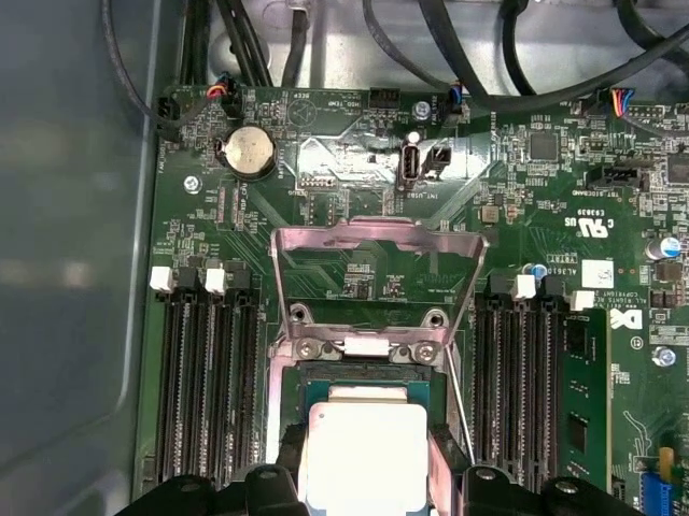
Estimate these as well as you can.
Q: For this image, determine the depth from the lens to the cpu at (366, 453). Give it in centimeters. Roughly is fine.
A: The depth is 15 centimeters.
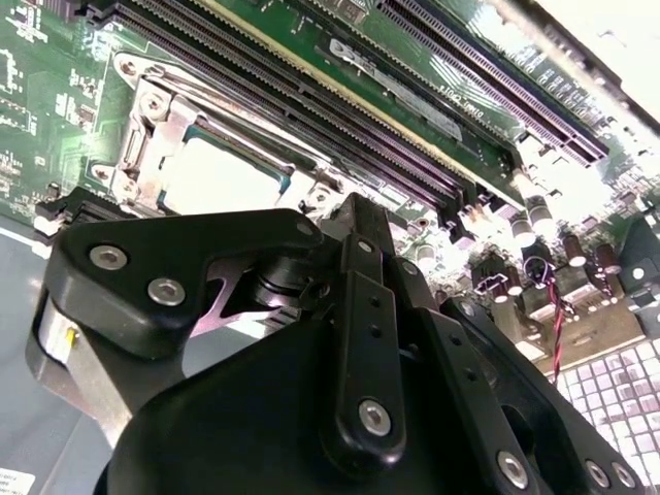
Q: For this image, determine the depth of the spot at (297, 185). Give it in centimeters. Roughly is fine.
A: The depth is 16 centimeters.
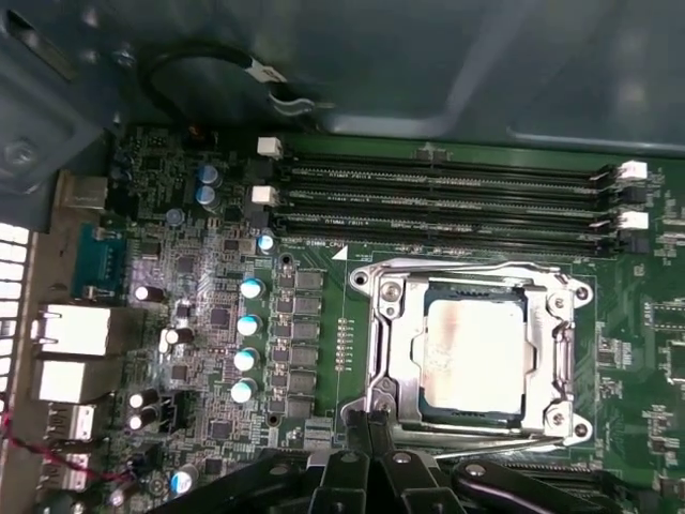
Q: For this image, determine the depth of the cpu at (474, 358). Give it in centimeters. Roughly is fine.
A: The depth is 17 centimeters.
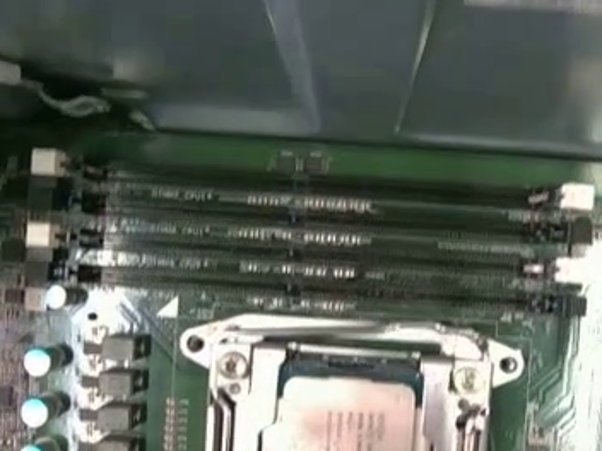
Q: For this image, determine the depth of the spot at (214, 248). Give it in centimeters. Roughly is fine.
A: The depth is 21 centimeters.
